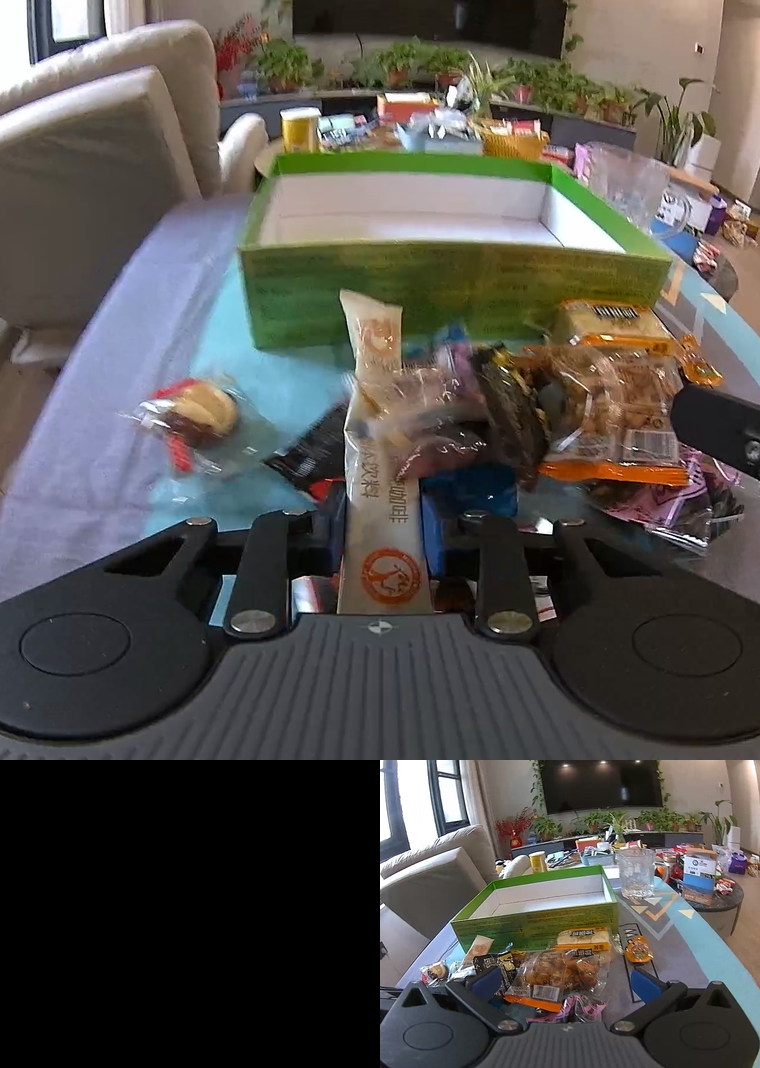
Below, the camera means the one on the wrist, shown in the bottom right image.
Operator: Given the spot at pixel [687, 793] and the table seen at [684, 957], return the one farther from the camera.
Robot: the spot at pixel [687, 793]
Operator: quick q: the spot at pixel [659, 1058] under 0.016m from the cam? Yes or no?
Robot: no
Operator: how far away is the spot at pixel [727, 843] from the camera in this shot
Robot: ~2.13m
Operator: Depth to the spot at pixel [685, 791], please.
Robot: ~2.05m
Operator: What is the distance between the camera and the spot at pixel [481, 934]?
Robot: ~0.30m
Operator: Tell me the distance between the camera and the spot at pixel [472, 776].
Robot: ~1.76m
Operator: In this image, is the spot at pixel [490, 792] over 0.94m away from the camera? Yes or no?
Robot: yes
